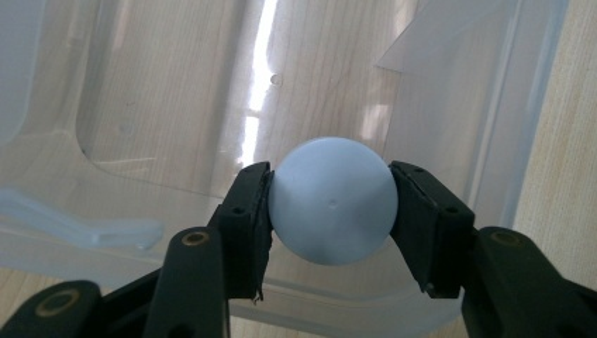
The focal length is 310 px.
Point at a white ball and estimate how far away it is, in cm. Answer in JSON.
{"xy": [332, 199], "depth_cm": 8.2}
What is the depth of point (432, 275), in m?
0.074
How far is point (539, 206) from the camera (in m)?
0.175
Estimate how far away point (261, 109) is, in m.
0.171
